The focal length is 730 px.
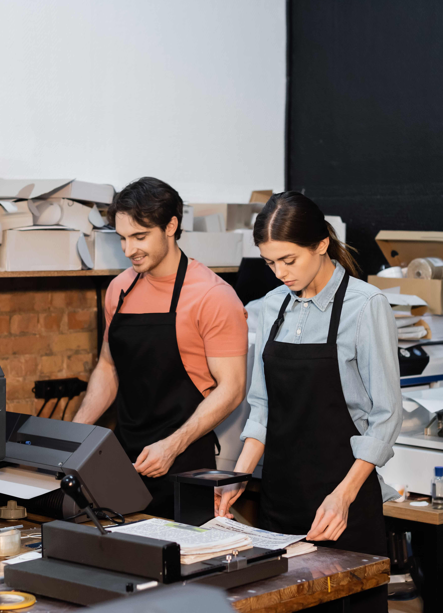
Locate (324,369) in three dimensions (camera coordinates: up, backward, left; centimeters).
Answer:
(-16, -179, -25)

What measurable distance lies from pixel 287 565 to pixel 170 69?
268 cm

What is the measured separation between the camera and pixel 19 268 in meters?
2.59

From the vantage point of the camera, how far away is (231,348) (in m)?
2.26

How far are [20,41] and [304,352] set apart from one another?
1868 mm

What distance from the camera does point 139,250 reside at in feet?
7.57

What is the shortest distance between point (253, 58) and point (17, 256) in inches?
77.8

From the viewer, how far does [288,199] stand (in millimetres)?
1826

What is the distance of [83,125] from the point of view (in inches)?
123

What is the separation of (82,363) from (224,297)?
1.14m

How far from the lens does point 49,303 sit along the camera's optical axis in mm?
3084

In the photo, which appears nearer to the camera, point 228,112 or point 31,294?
point 31,294

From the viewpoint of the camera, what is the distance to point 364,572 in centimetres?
148

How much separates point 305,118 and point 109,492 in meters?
2.85

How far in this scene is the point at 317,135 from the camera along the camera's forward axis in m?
4.03

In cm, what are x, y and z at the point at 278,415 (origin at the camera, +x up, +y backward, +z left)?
(-28, -189, -15)

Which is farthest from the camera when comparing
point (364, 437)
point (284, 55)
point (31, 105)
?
point (284, 55)

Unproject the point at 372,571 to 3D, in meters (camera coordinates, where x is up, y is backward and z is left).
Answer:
(-0.55, -1.50, -0.31)

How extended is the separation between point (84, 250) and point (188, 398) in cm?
80

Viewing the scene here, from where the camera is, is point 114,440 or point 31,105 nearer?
point 114,440

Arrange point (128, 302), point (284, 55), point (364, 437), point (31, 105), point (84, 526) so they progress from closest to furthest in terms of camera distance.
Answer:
point (84, 526) < point (364, 437) < point (128, 302) < point (31, 105) < point (284, 55)

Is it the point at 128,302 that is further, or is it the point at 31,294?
the point at 31,294

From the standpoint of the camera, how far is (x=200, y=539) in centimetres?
138
